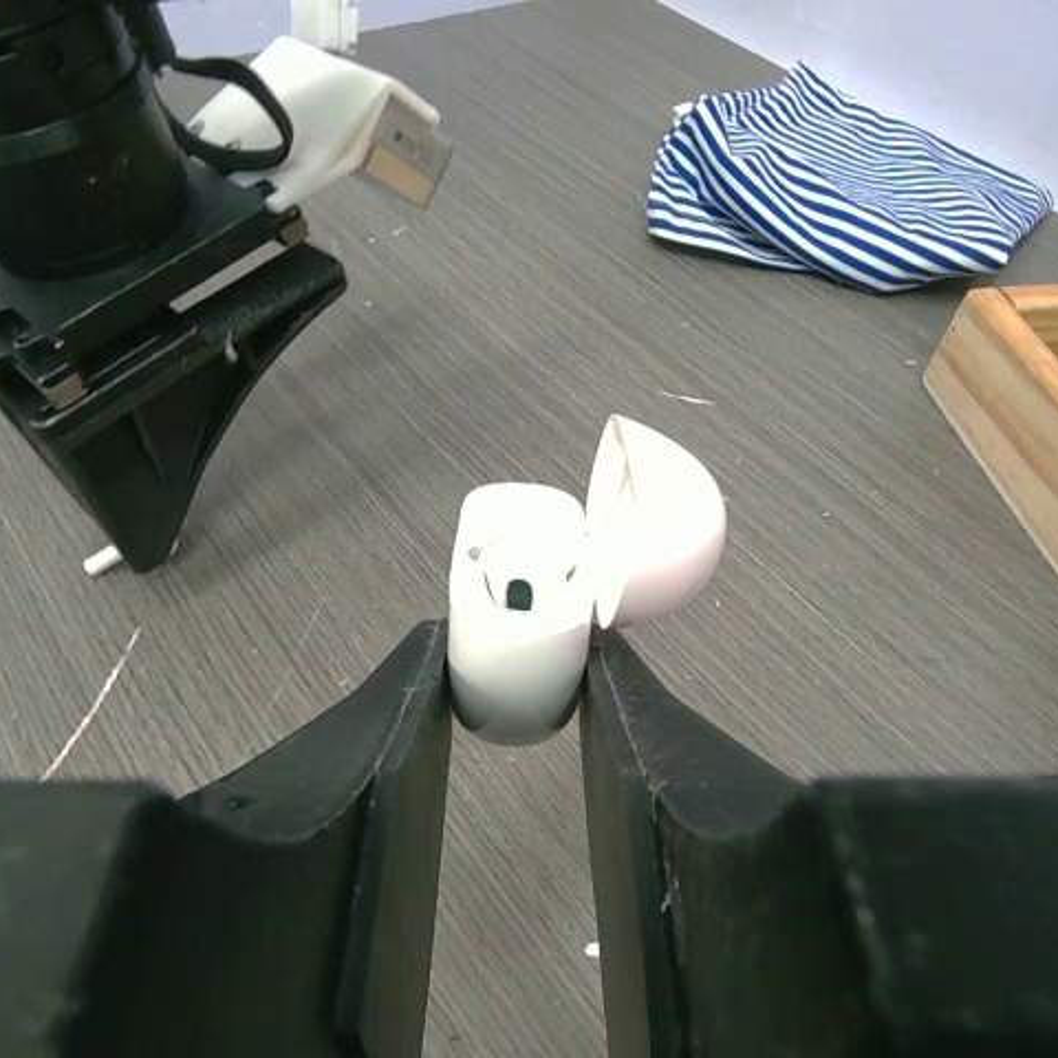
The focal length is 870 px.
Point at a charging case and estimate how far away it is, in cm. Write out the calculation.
Pixel: (547, 567)
Opposite edges: (449, 677), (680, 447)
Span in pixels = √((680 - 449)² + (677 - 447)²) = 326 px
Physical span ≈ 4.8 cm
Distance = focal length × physical span / span in pixels = 870 × 4.8 / 326 = 12.8 cm
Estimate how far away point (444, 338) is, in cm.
40.5
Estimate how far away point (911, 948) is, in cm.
3.0
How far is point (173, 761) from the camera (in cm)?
26.4
